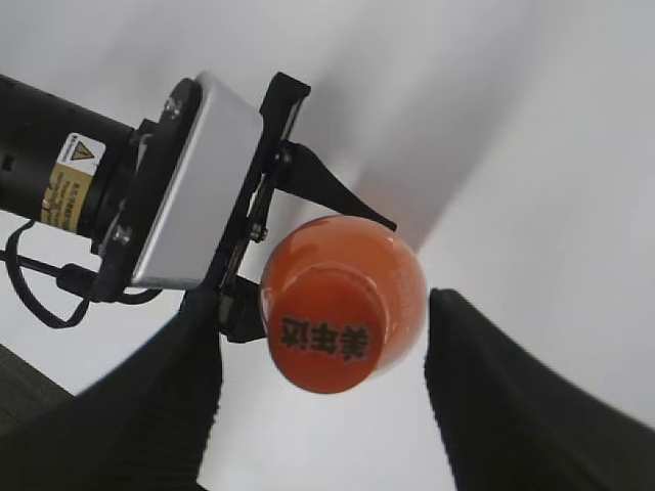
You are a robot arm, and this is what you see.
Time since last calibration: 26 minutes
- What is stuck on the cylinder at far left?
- a warning label
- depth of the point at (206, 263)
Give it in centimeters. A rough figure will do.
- 17 centimeters
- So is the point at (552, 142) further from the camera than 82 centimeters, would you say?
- no
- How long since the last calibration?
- 26 minutes
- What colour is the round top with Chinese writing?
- orange
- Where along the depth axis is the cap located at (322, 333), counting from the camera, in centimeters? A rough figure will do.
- 12 centimeters
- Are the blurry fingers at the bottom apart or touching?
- apart
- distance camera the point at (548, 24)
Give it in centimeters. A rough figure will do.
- 34 centimeters
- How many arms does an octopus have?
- eight
